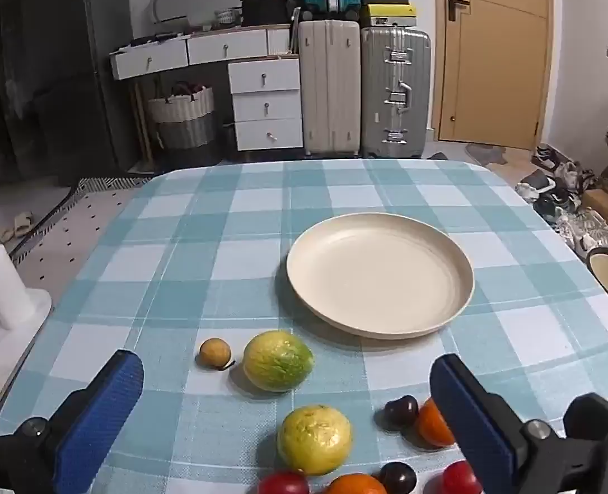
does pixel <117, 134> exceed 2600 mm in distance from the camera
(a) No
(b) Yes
(a)
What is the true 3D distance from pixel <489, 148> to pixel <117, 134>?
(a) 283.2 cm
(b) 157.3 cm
(a)
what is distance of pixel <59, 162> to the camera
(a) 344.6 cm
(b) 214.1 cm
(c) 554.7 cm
(b)
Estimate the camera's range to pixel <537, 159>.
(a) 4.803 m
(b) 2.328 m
(b)
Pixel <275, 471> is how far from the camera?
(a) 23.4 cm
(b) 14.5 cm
(a)
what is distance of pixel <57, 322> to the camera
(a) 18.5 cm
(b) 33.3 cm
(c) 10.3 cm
(b)
